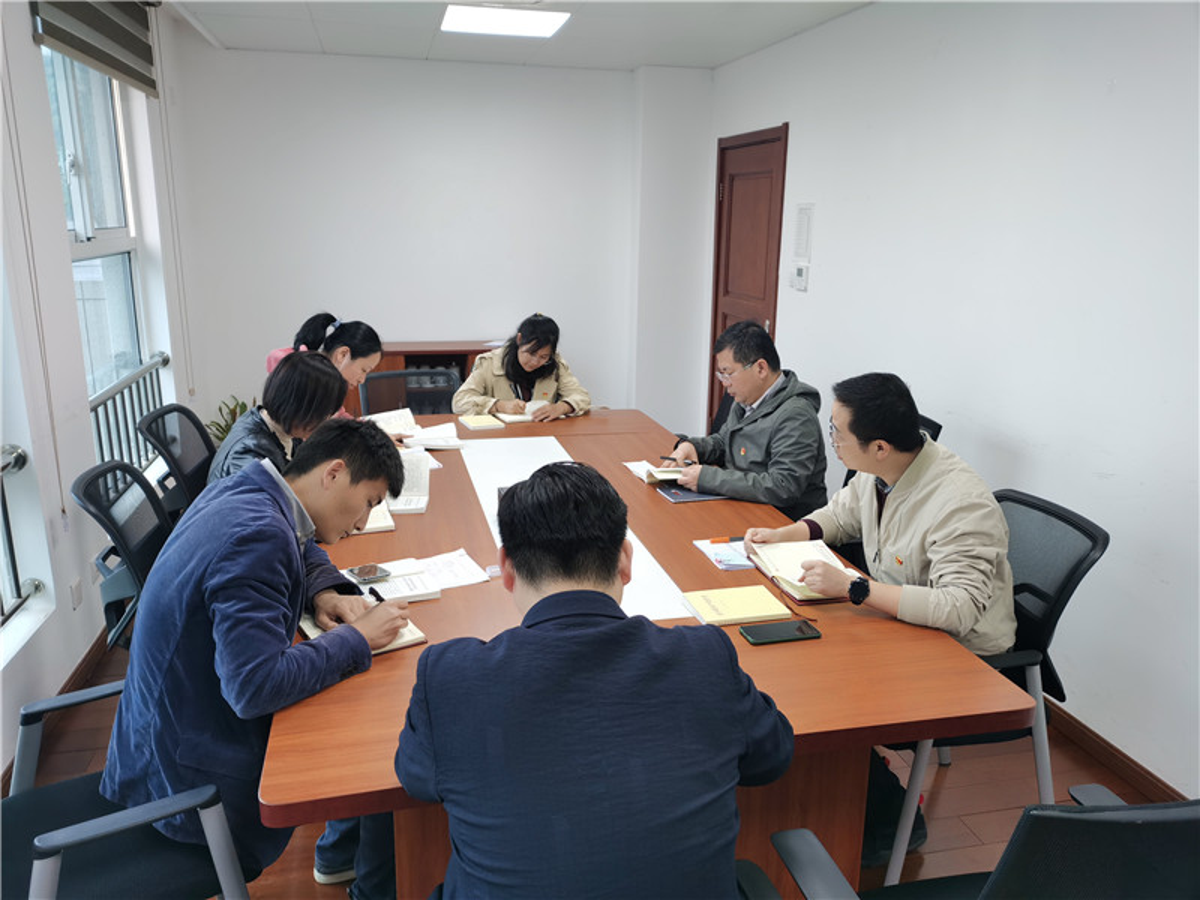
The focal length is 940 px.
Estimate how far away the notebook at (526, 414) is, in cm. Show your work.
Edges: (497, 420), (549, 402)
Actual size ≈ 24.8 cm
Size in pixels = sqrt((549 - 497)^2 + (420 - 402)^2) = 55 px
Depth = focal length * actual size / size in pixels = 940 * 24.8 / 55 = 423.9 cm
